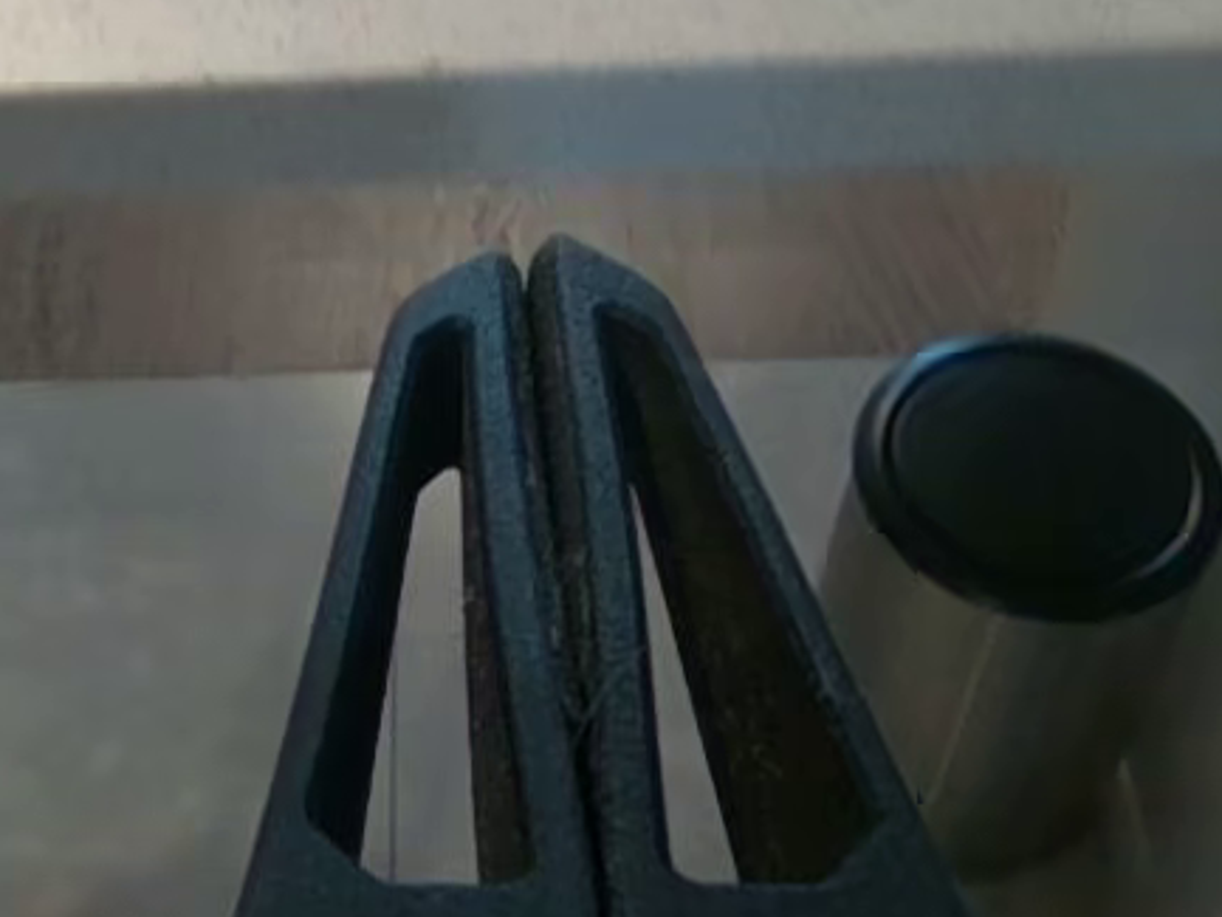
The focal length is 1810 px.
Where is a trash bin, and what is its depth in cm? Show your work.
Position in the image: (1034, 512)
Edges: (837, 524), (1155, 663)
Size in pixels = √((1155 - 837)² + (663 - 524)²) = 347 px
Actual size ≈ 18.5 cm
Distance = focal length · actual size / size in pixels = 1810 · 18.5 / 347 = 96.5 cm
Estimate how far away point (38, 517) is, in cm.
137.5
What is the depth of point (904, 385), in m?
1.044
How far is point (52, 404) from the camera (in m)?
1.447
